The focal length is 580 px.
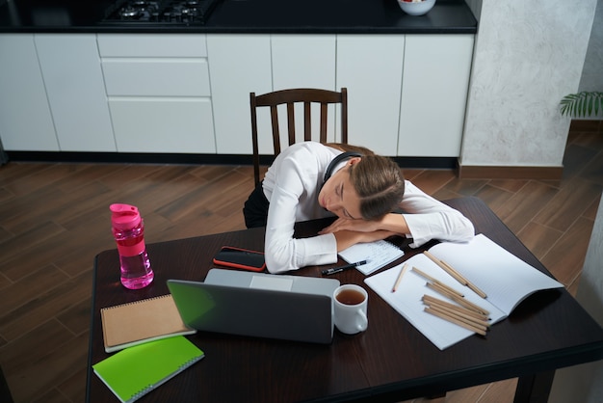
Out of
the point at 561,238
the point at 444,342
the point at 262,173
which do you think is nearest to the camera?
the point at 444,342

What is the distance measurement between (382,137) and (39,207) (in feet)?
7.00

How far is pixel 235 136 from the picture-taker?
3.69m

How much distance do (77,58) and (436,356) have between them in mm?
2995

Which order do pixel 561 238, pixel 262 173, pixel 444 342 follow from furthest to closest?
pixel 262 173, pixel 561 238, pixel 444 342

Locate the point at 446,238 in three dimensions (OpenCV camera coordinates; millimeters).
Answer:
(440, 113, 1747)

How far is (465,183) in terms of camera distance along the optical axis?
11.8ft

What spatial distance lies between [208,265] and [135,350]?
1.15 ft

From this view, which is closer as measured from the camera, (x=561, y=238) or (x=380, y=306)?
(x=380, y=306)

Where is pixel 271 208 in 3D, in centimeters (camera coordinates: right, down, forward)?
(-9, 2, 169)

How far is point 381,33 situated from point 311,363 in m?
2.41

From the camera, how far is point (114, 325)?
57.1 inches

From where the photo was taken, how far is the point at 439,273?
5.30 feet

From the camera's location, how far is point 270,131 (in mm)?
3646

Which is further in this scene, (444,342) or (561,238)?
(561,238)

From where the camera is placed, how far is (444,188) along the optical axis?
11.6ft

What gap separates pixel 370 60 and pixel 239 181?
110 cm

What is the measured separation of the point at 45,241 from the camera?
10.2 feet

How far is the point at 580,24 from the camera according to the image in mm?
3145

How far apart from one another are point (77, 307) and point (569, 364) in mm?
2104

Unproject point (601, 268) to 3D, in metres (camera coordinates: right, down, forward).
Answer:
(0.84, 0.19, 1.60)

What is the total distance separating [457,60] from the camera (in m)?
3.35

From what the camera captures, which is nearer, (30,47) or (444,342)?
(444,342)
